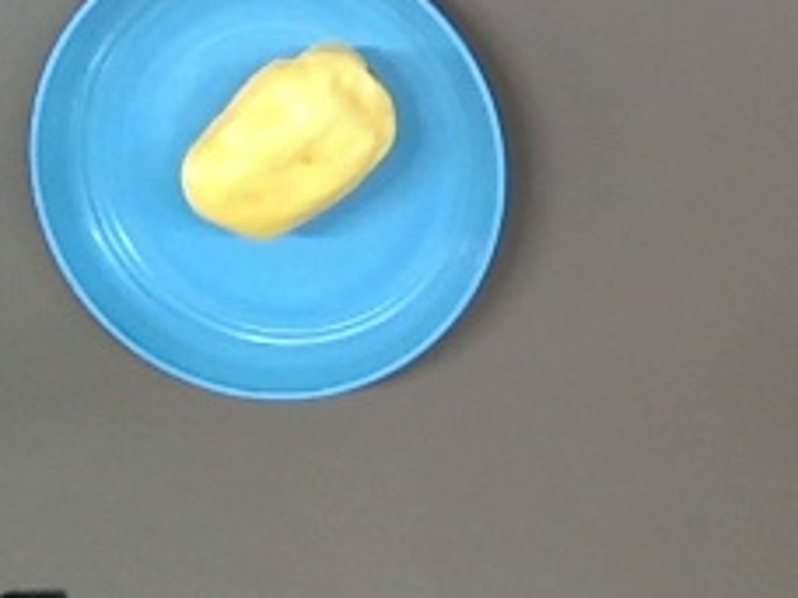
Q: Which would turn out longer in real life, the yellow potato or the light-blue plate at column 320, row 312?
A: The light-blue plate
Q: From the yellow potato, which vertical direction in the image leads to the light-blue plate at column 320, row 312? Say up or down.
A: Down
